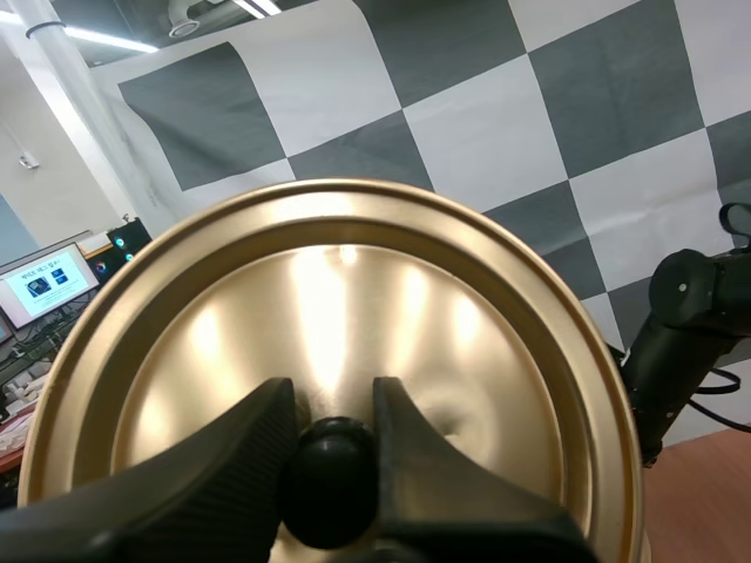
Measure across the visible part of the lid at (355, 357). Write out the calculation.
True size ~ 16.1 cm
Edge pixels: (75, 329), (620, 384)
Size in pixels = sqrt((620 - 75)**2 + (384 - 329)**2) = 548 px
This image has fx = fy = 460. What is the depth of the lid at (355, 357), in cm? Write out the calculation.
Depth = focal length * true size / size in pixels = 460 * 16.1 / 548 = 13.5 cm
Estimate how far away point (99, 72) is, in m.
0.56
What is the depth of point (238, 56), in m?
0.55
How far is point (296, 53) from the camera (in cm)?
55.1
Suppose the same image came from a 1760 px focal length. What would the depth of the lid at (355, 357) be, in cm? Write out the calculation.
Depth = focal length * true size / size in pixels = 1760 * 16.1 / 548 = 51.7 cm
